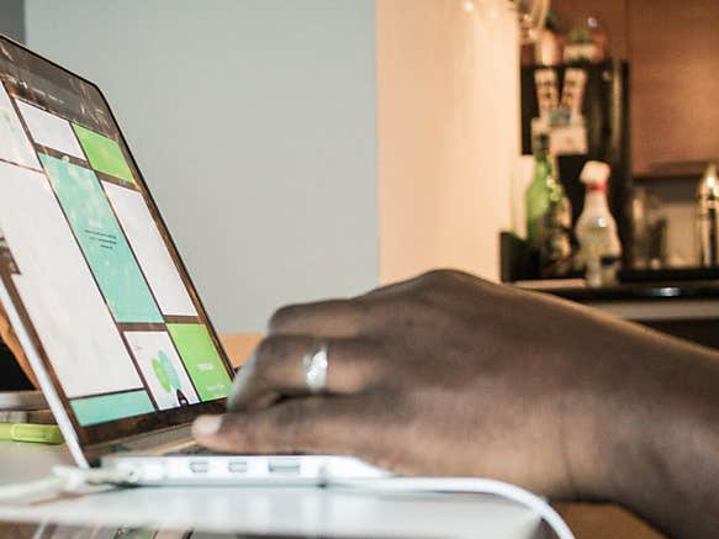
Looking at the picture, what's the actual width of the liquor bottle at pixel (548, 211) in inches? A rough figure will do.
3 in.
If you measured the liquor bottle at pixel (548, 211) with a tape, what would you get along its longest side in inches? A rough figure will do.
10 in.
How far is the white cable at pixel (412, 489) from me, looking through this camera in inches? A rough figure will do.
28 in.
